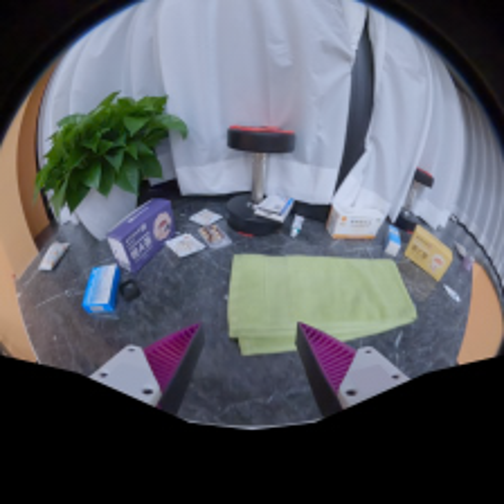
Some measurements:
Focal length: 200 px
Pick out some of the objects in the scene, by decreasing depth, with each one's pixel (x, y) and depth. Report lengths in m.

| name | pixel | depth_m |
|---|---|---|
| white packet | [203, 217] | 0.565 |
| white tube | [295, 228] | 0.528 |
| white and orange box | [352, 223] | 0.498 |
| white packet | [214, 237] | 0.492 |
| blue box | [392, 237] | 0.485 |
| small black object | [244, 219] | 0.476 |
| white packet | [185, 244] | 0.458 |
| purple box | [142, 235] | 0.375 |
| green towel | [345, 298] | 0.335 |
| small black object | [129, 291] | 0.323 |
| blue box | [100, 295] | 0.284 |

